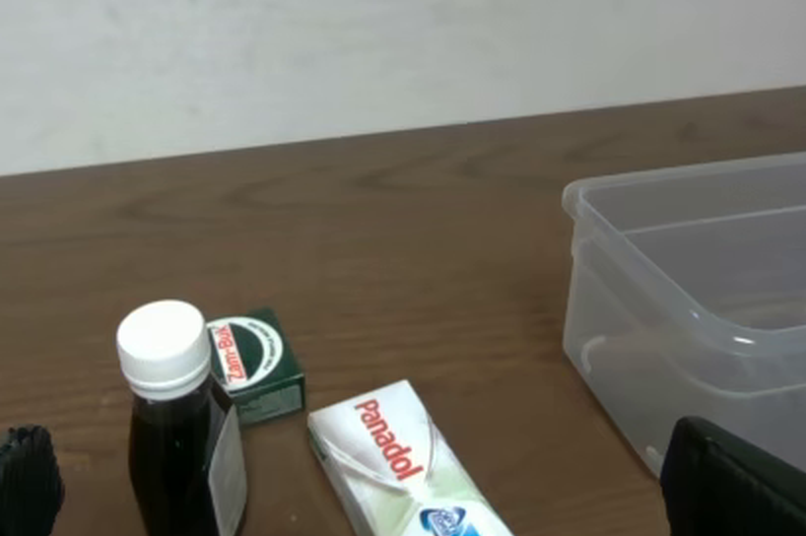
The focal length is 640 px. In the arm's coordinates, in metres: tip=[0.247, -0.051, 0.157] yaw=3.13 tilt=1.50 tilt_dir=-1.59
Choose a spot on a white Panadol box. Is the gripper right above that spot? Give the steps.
White Panadol box: pixel (430, 531)
Going straight down, the gripper lands: below the picture
Gap right in the picture ≈ 0.032 m
Gap up in the picture ≈ 0.080 m
Picture right, in the arm's axes = (cos(yaw), sin(yaw)) = (cos(3.13), sin(3.13)) = (-1.000, 0.012)
Picture up, in the arm's axes = (-sin(yaw), cos(yaw)) = (-0.012, -1.000)
Move = gap right · picture right + gap up · picture up = 0.032 · (-1.000, 0.012) + 0.080 · (-0.012, -1.000) = (-0.033, -0.080) m
Target = tip + move = (0.247, -0.051) + (-0.033, -0.080) = (0.214, -0.131) m
Length of the move = √((-0.033)² + (-0.080)²) = 0.087 m
Lined up (within 0.02 m)? 0.087 ≥ 0.02, so no
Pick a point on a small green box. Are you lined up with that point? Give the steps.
Small green box: pixel (259, 375)
Going straight down, the gripper lands: below the picture
Gap right in the picture ≈ -0.041 m
Gap up in the picture ≈ 0.170 m
Picture right, in the arm's axes = (cos(yaw), sin(yaw)) = (cos(3.13), sin(3.13)) = (-1.000, 0.012)
Picture up, in the arm's axes = (-sin(yaw), cos(yaw)) = (-0.012, -1.000)
Move = gap right · picture right + gap up · picture up = -0.041 · (-1.000, 0.012) + 0.170 · (-0.012, -1.000) = (0.039, -0.170) m
Target = tip + move = (0.247, -0.051) + (0.039, -0.170) = (0.286, -0.221) m
Length of the move = √(0.039² + (-0.170)²) = 0.174 m
Lined up (within 0.02 m)? 0.174 ≥ 0.02, so no
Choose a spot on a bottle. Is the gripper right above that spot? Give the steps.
Bottle: pixel (186, 460)
Going straight down, the gripper lands: below the picture
Gap right in the picture ≈ -0.054 m
Gap up in the picture ≈ 0.084 m
Picture right, in the arm's axes = (cos(yaw), sin(yaw)) = (cos(3.13), sin(3.13)) = (-1.000, 0.012)
Picture up, in the arm's axes = (-sin(yaw), cos(yaw)) = (-0.012, -1.000)
Move = gap right · picture right + gap up · picture up = -0.054 · (-1.000, 0.012) + 0.084 · (-0.012, -1.000) = (0.053, -0.085) m
Target = tip + move = (0.247, -0.051) + (0.053, -0.085) = (0.300, -0.136) m
Length of the move = √(0.053² + (-0.085)²) = 0.100 m
Lined up (within 0.02 m)? 0.100 ≥ 0.02, so no
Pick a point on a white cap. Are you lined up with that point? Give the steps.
White cap: pixel (164, 337)
Going straight down, the gripper lands: below the picture
Gap right in the picture ≈ -0.057 m
Gap up in the picture ≈ 0.095 m
Picture right, in the arm's axes = (cos(yaw), sin(yaw)) = (cos(3.13), sin(3.13)) = (-1.000, 0.012)
Picture up, in the arm's axes = (-sin(yaw), cos(yaw)) = (-0.012, -1.000)
Move = gap right · picture right + gap up · picture up = -0.057 · (-1.000, 0.012) + 0.095 · (-0.012, -1.000) = (0.056, -0.096) m
Target = tip + move = (0.247, -0.051) + (0.056, -0.096) = (0.303, -0.147) m
Length of the move = √(0.056² + (-0.096)²) = 0.111 m
Lined up (within 0.02 m)? 0.111 ≥ 0.02, so no
